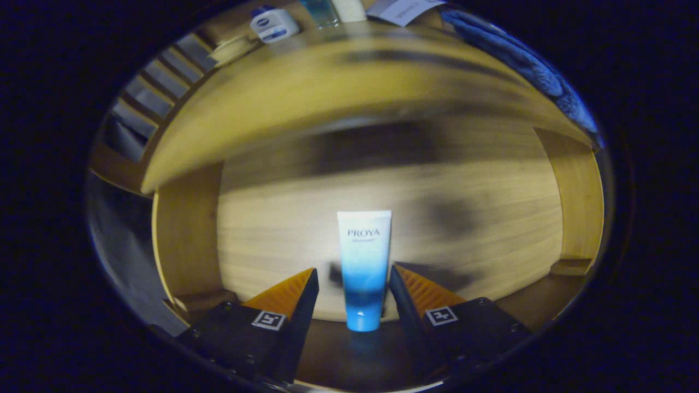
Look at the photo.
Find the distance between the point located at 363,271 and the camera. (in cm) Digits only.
13.3
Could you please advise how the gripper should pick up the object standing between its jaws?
Close the jaws gently around its middle, keeping it upright and avoiding squeezing it hard.
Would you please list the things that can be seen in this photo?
In view are a blue and white PROYA tube, two gripper jaws, a wooden surface with an open space below it, some bottles, blue fabric and wooden slats.
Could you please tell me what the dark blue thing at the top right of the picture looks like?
A piece of blue fabric
